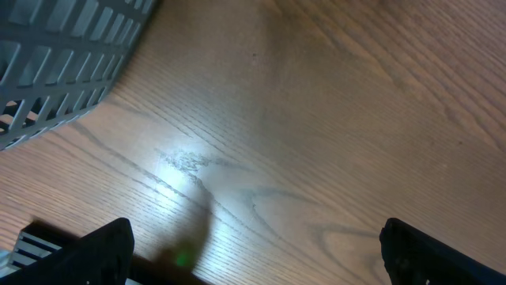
I need to line up with the grey basket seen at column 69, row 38. How far sideways?
A: right: 12 centimeters B: left: 12 centimeters
=> B
What's the approach distance from the fingertips to the grey basket?
A: 25 centimeters B: 40 centimeters C: 10 centimeters D: 16 centimeters
=> C
Compute the up-down displacement of the grey basket from the gripper's pointing axis in the end effector's frame.
A: up: 6 centimeters B: down: 6 centimeters
=> A
